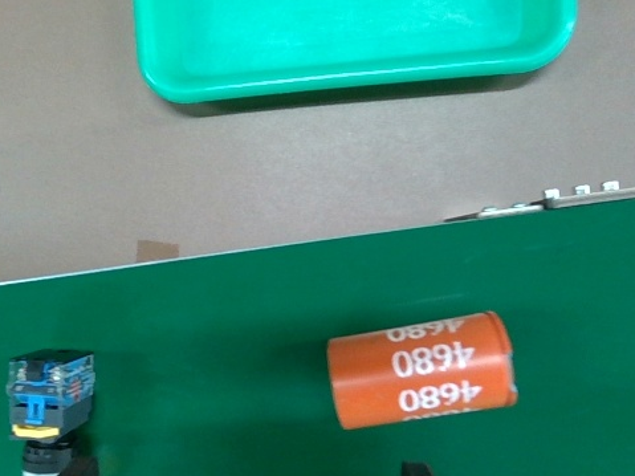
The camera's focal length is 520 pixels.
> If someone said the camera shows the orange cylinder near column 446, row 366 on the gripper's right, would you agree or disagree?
agree
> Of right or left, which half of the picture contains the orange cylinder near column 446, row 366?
right
